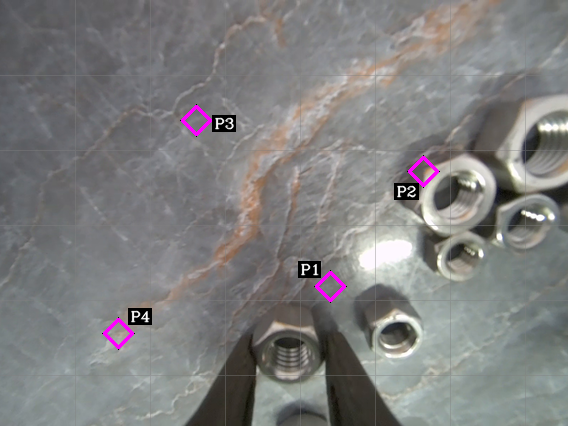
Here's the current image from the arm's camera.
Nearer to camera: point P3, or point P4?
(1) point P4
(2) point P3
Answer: 2
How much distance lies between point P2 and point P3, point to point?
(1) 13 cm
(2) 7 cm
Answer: 2
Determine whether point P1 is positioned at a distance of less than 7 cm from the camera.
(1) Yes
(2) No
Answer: 2
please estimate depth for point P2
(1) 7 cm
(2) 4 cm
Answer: 1
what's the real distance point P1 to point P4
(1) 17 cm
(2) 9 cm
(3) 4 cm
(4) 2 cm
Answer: 2
